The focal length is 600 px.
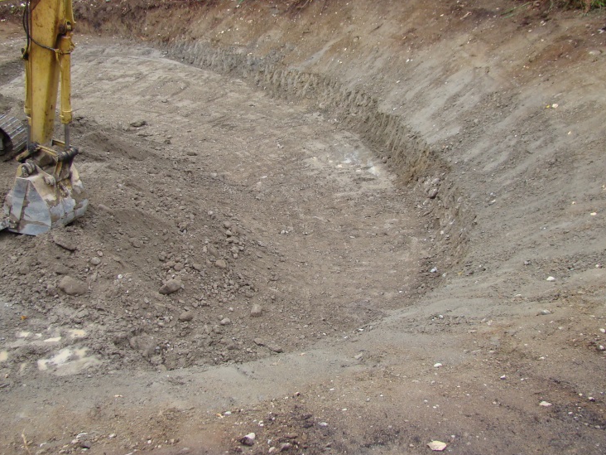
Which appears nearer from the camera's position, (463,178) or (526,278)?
(526,278)

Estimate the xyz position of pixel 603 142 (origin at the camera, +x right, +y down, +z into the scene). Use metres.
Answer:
(4.34, -1.23, 8.46)

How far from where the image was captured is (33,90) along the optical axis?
756 centimetres

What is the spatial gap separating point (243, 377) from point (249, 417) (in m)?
0.83

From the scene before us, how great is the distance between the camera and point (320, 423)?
4.71 m

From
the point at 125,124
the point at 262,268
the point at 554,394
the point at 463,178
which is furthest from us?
the point at 125,124

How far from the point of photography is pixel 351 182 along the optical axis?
11129 millimetres

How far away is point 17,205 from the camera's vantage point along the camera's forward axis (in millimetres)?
7382

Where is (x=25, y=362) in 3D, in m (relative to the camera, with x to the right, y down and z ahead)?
(-2.72, 1.32, 5.98)

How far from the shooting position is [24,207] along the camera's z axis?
737 centimetres

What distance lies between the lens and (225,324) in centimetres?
700

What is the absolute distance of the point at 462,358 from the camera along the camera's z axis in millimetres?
5402

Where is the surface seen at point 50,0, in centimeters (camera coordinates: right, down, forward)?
(-298, -267, 701)

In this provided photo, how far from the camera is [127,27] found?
67.5ft

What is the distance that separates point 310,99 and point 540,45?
5.63m

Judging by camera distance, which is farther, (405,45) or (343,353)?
(405,45)

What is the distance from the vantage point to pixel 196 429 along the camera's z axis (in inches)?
191

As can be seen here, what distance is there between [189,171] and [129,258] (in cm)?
362

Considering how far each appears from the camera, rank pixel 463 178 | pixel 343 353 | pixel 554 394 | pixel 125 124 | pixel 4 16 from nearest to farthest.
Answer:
pixel 554 394 → pixel 343 353 → pixel 463 178 → pixel 125 124 → pixel 4 16

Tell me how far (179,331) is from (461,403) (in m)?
3.31

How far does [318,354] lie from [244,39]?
13.5 meters

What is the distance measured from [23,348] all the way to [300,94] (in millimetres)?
10434

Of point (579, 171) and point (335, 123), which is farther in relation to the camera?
point (335, 123)
